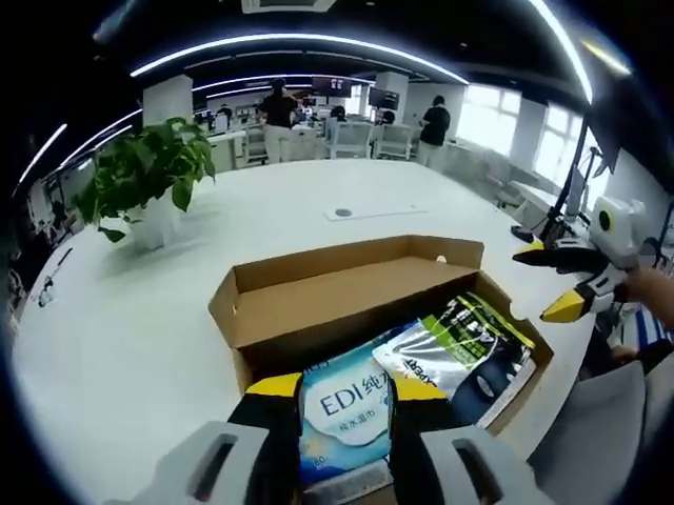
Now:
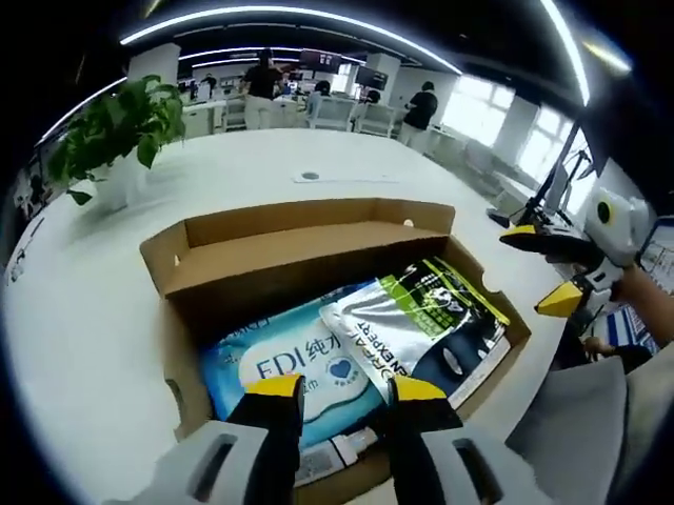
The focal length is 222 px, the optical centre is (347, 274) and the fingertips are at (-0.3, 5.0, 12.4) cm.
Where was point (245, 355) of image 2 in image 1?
[309, 392]
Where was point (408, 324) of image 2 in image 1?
[447, 357]
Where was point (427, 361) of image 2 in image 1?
[464, 388]
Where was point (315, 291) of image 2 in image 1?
[366, 334]
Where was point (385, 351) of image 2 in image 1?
[429, 382]
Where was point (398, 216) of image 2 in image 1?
[431, 252]
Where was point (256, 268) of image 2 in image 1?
[318, 322]
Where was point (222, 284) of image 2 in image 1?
[288, 336]
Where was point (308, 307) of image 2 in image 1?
[362, 349]
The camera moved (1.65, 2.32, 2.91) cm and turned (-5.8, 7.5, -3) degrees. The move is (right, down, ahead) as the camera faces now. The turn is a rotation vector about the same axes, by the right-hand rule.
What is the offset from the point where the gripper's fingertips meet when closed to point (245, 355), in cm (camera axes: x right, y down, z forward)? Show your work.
Same point in image 1: (309, 392)
Lens distortion: too large to triangulate
Depth ~ 15.5 cm
Right of the camera ~ -8.1 cm
Down from the camera ~ 6.4 cm
Offset = (right, down, depth) - fingertips = (-8.1, 6.4, 15.5) - (-0.3, 5.0, 12.4) = (-7.8, 1.4, 3.1) cm
Is that point where the fingertips would close? no
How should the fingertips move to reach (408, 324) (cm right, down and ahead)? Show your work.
Same point in image 1: (447, 357)
Lens distortion: too large to triangulate
Depth ~ 17.6 cm
Right of the camera ~ 5.0 cm
Down from the camera ~ 4.1 cm
Offset = (right, down, depth) - fingertips = (5.0, 4.1, 17.6) - (-0.3, 5.0, 12.4) = (5.3, -0.9, 5.2) cm
Is that point where the fingertips would close? no
